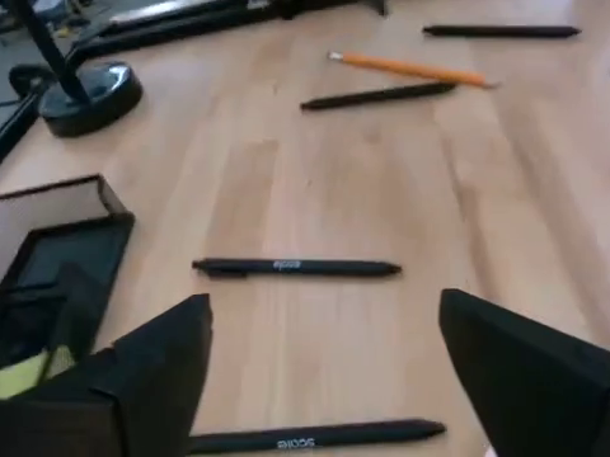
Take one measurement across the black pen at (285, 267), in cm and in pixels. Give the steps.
Physical size ≈ 14.4 cm
Opposite edges: (193, 267), (399, 267)
Apparent size = 399 − 193 = 206 px
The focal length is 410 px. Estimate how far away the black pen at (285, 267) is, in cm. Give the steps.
Depth = focal length × physical size / apparent size = 410 × 14.4 / 206 = 28.7 cm
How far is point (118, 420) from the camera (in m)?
0.060
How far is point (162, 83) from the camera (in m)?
0.525
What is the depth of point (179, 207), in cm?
35.6
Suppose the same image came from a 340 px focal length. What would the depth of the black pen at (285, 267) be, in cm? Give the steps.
Depth = focal length × physical size / apparent size = 340 × 14.4 / 206 = 23.8 cm
